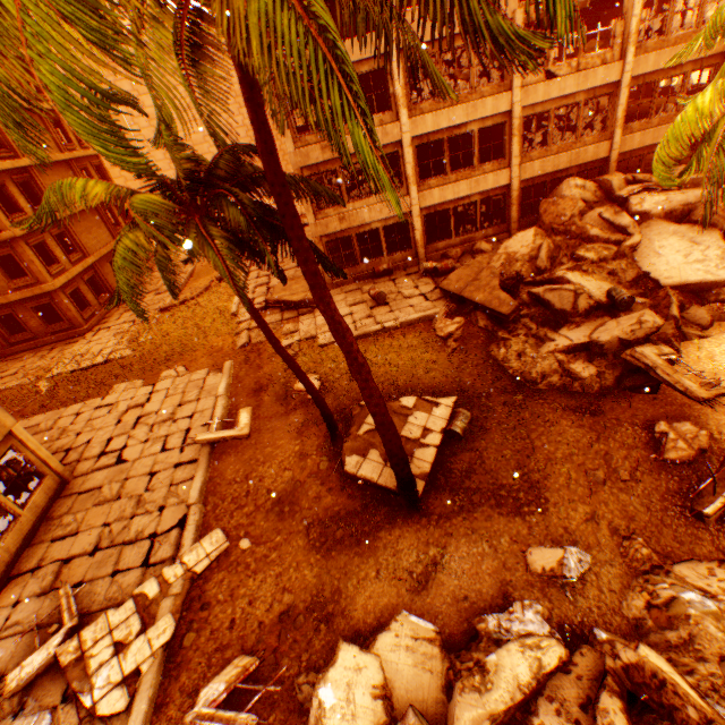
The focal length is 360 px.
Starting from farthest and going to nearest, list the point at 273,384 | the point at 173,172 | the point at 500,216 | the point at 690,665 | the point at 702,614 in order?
the point at 173,172, the point at 500,216, the point at 273,384, the point at 702,614, the point at 690,665

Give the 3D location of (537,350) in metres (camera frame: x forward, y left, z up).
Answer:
(12.22, -5.90, 0.40)

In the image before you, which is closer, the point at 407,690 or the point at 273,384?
the point at 407,690

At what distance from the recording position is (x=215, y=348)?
17.6 metres

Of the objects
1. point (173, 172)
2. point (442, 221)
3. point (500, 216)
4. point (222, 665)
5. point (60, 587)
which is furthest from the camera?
point (173, 172)

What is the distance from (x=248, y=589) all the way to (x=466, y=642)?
484 cm

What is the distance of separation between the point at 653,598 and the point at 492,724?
3.50 metres

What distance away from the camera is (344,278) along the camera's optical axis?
7793mm

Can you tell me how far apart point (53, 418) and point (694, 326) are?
25.2m

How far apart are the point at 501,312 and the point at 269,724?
12319mm

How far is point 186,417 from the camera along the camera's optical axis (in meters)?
14.1

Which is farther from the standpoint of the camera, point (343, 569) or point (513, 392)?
point (513, 392)

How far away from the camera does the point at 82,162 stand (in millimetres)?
28156

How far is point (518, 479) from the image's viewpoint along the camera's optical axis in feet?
27.6

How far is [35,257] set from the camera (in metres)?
21.0

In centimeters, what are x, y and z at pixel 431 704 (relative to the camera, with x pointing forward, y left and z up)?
(552, -104, -520)

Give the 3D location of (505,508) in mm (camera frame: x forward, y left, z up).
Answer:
(8258, -3264, -3316)

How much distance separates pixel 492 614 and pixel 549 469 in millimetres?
3769

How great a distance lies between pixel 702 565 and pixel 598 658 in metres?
3.10

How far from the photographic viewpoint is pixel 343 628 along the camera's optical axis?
6.97m

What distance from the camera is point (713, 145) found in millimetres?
7352

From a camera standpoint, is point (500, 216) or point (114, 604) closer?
point (114, 604)

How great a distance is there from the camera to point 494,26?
4938mm
